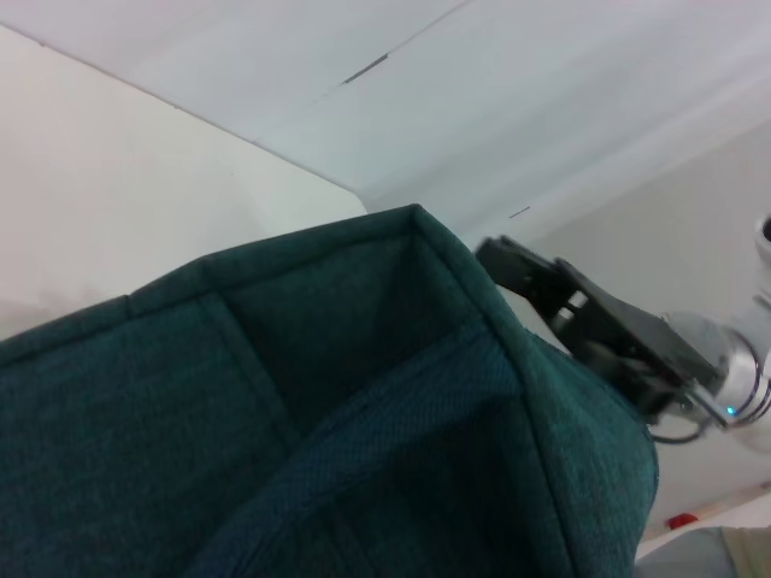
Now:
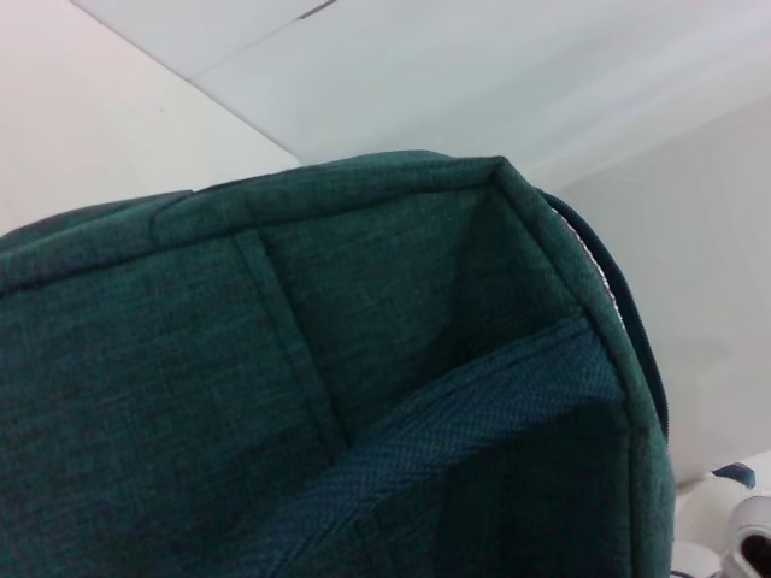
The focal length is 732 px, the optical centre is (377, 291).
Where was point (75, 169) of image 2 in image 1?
[167, 236]
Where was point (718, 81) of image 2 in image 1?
[765, 81]
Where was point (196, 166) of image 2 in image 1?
[264, 217]
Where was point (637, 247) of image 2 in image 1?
[703, 246]
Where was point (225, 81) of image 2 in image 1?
[286, 139]
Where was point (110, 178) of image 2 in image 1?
[194, 240]
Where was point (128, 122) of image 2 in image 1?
[206, 189]
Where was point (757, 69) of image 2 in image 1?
out of view
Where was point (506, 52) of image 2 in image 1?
[539, 84]
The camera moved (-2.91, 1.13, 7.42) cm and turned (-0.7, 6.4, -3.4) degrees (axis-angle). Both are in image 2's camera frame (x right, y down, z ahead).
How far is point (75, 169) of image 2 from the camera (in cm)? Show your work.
In image 1: (167, 236)
Lens distortion: small
Without the rotation = (167, 236) rotated by (0.7, -6.4, 3.4) degrees = (79, 209)
Disparity in y = 209 − 169 = 40 px
Pixels from centre = 209 − 291 = -82 px
Depth = (focal length × move down − pixels from centre × move ahead) / disparity = (732 × 1.13 − (-82) × 7.42) / 40 = (827.16 − (-608.44)) / 40 = 1435.6 / 40 = 35.9 cm
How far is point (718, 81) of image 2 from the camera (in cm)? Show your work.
In image 1: (765, 81)
Lens distortion: small
Without the rotation = (765, 81) rotated by (0.7, -6.4, 3.4) degrees = (678, 102)
Disparity in x = 678 − 718 = -40 px
Pixels from centre = 678 − 377 = 301 px
Depth = (focal length × move right − pixels from centre × move ahead) / disparity = (732 × (-2.91) − 301 × 7.42) / (-40) = (-2130.12 − 2233.42) / (-40) = -4363.54 / (-40) = 109.1 cm
